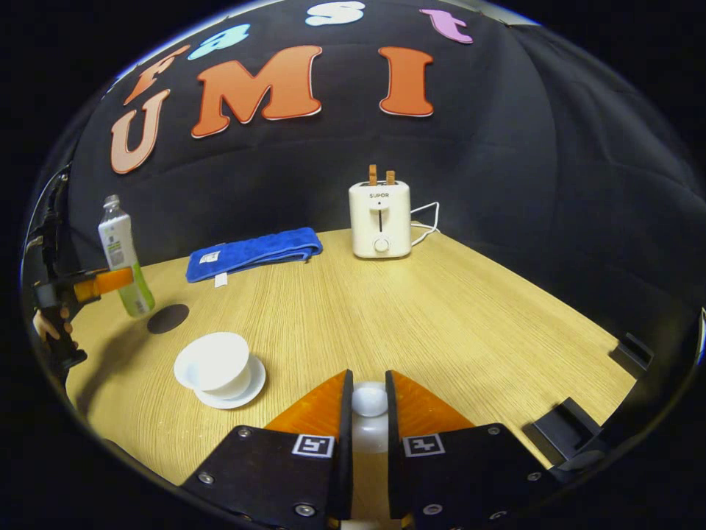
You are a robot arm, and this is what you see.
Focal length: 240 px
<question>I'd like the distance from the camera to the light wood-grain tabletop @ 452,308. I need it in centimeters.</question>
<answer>29.6</answer>
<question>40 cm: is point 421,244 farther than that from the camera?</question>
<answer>yes</answer>
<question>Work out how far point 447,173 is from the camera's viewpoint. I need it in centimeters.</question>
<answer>68.4</answer>
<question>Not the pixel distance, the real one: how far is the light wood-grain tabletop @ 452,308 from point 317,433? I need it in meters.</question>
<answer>0.269</answer>
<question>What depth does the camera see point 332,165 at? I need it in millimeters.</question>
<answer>607</answer>
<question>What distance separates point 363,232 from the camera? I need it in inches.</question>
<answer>18.5</answer>
